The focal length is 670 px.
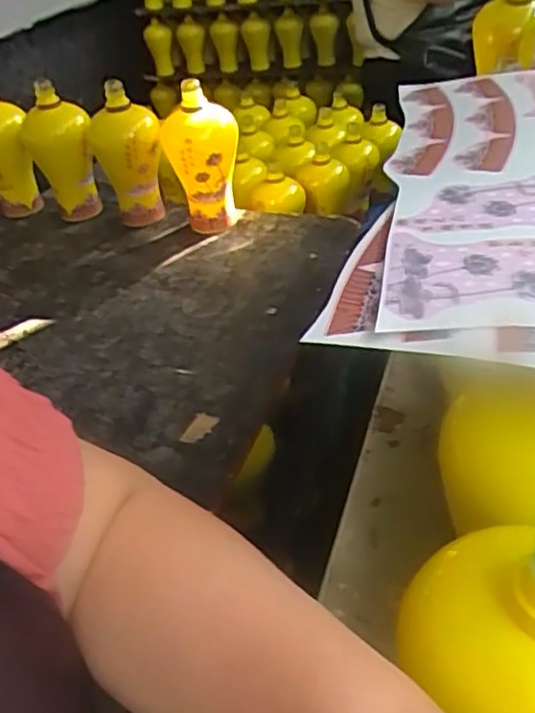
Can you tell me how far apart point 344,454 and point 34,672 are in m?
0.784

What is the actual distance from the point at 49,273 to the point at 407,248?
0.720m

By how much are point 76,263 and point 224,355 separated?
1.114 feet

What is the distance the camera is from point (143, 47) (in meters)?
2.022

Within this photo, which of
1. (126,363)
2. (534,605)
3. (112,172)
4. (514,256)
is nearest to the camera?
(534,605)

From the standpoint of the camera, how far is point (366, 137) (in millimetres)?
1450

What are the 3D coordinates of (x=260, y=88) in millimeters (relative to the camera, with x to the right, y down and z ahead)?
(-23, -835, 2108)

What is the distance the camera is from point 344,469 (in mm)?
1024

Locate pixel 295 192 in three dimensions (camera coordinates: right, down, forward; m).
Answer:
(0.054, -0.317, 1.300)

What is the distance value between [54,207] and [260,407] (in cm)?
57.5

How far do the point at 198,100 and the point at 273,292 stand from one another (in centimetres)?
26.8

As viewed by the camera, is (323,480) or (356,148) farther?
(356,148)

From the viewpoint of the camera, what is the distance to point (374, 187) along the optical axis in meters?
1.497

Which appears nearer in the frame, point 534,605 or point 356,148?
point 534,605

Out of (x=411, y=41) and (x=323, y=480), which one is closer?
(x=323, y=480)

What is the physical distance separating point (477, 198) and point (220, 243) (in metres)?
0.598

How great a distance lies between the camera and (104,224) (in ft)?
3.768

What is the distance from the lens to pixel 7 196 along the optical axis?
3.511 ft

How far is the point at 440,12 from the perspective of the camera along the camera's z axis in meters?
1.403

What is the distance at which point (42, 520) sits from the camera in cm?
27.7

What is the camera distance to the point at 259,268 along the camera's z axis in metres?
0.969

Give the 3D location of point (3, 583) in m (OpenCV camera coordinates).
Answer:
(-0.103, 0.088, 0.255)

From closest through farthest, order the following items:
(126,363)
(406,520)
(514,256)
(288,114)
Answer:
(514,256)
(406,520)
(126,363)
(288,114)
